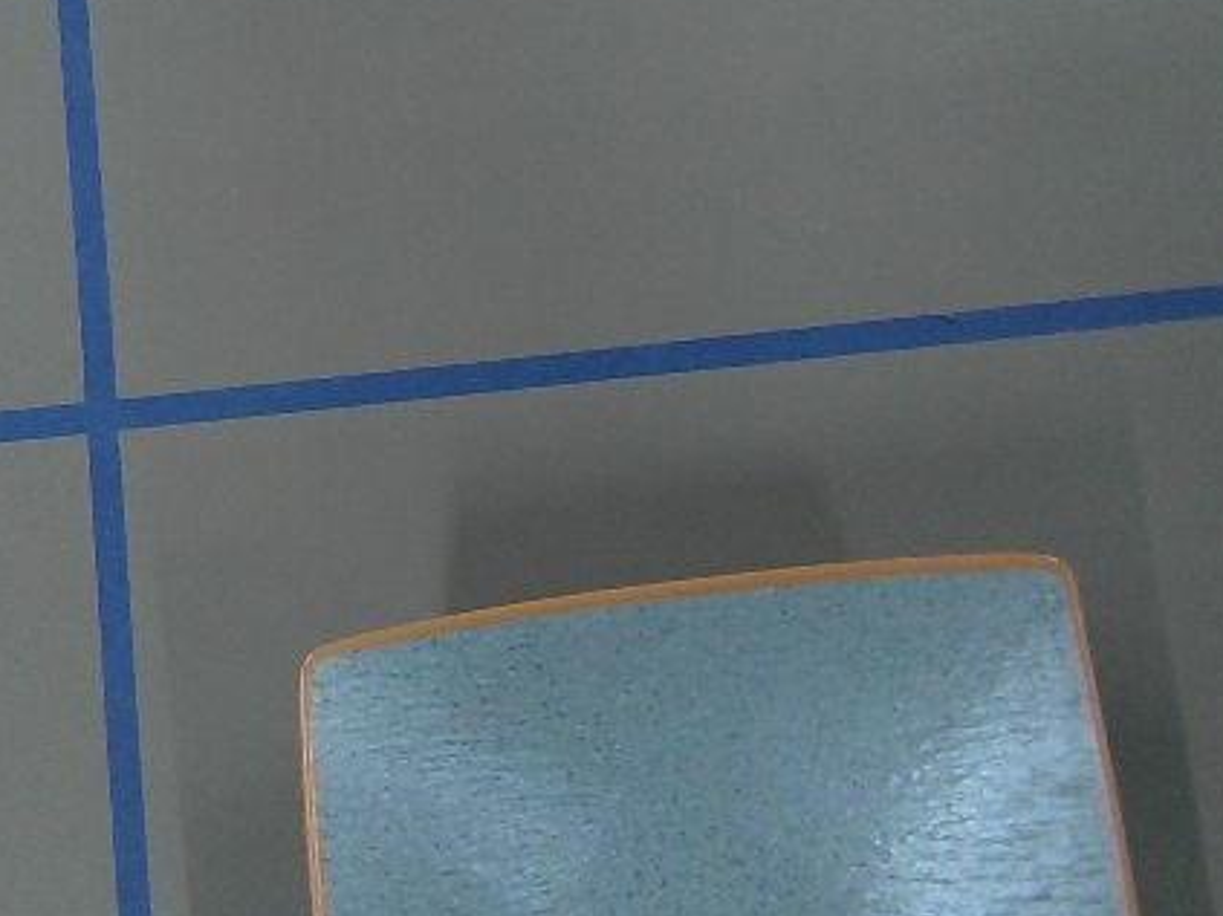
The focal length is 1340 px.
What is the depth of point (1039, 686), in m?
0.349
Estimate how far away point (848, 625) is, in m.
0.355
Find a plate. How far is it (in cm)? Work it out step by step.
Pixel: (721, 822)
Endpoints: (306, 839), (1121, 808)
Size in the image = sqrt((1121 - 306)**2 + (839 - 808)**2) = 816 px
True size ~ 21.1 cm
Depth = focal length * true size / size in the image = 1340 * 21.1 / 816 = 34.6 cm
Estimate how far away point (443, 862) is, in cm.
35.1
